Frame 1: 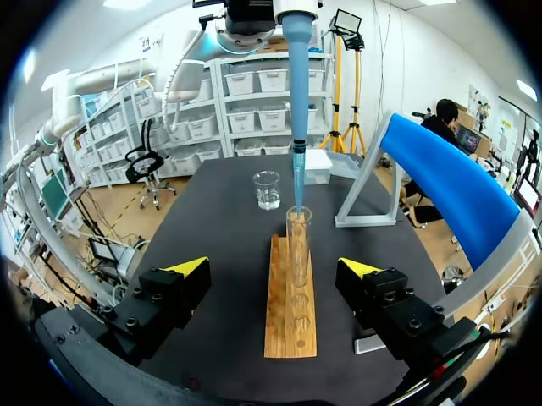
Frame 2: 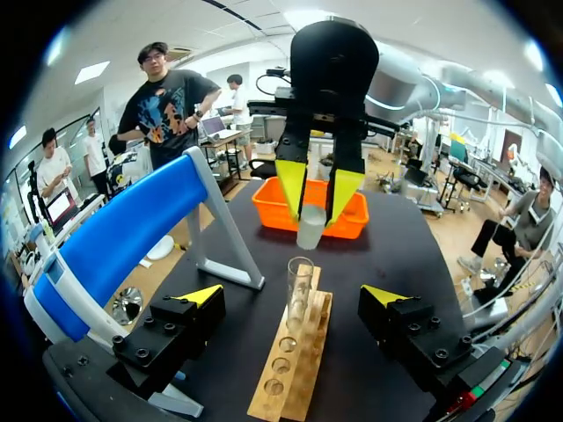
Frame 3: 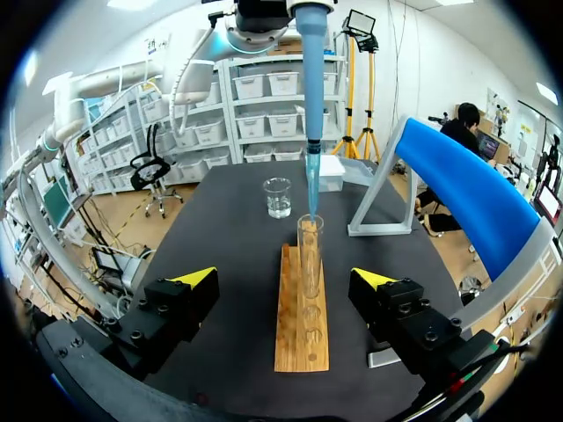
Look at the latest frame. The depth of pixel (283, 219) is 18.2 inches.
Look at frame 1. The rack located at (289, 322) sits 6.7 inches from the camera.
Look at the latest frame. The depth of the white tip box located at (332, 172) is 20.1 inches.
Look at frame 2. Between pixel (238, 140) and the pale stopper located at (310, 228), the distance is 120.5 inches.
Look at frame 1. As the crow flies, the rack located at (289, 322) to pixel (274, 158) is 24.7 inches.
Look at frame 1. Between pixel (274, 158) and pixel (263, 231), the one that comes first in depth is pixel (263, 231).
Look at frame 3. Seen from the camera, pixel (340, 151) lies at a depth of 76.9 inches.
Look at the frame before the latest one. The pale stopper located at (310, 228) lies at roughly 4.6 inches from the camera.
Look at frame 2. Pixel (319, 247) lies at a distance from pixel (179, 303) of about 15.8 inches.
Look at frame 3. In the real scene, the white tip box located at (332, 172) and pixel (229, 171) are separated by 16.0 inches, point to point.
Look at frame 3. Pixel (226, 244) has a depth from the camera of 15.8 inches.
